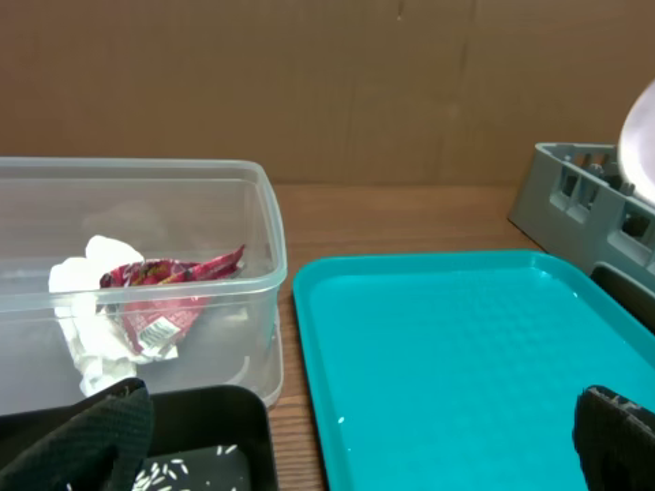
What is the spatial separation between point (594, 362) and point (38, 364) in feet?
1.257

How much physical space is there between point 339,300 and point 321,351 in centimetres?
6.7

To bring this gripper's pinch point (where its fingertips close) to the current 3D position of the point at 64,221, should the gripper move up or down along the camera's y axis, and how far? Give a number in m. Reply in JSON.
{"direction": "up", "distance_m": 0.053}

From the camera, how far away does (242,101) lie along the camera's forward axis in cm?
55.7

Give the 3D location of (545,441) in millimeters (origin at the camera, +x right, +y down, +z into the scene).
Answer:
(143, 129, 279)

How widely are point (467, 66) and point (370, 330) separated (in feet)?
1.325

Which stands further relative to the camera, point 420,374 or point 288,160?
point 288,160

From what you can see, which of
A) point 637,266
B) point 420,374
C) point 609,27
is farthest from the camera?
point 609,27

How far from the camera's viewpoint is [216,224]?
40.3 centimetres

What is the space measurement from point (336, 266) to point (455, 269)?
127 mm

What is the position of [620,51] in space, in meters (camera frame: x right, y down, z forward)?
(0.419, -0.279, 0.597)

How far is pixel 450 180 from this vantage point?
0.662 m

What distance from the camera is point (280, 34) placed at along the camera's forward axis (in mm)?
524

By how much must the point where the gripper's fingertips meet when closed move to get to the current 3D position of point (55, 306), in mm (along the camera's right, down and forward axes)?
(-134, -6, 123)

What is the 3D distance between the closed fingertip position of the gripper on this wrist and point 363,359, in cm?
24.8

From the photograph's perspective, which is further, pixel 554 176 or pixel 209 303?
pixel 554 176

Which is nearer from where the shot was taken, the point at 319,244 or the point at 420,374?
the point at 420,374

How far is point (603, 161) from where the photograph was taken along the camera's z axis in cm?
57.2

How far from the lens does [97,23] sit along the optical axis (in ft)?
1.618

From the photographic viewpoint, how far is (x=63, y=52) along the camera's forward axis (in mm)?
503

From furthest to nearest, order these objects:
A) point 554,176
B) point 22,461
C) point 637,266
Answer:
point 554,176 > point 637,266 > point 22,461

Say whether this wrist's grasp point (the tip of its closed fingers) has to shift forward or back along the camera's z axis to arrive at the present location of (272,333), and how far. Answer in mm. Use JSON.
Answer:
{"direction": "forward", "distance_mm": 175}

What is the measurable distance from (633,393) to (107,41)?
2.001 ft

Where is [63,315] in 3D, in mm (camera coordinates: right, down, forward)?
(-125, 33, 221)

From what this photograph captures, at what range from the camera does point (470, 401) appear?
0.304 meters

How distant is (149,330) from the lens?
0.254 meters

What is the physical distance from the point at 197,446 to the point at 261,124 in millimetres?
414
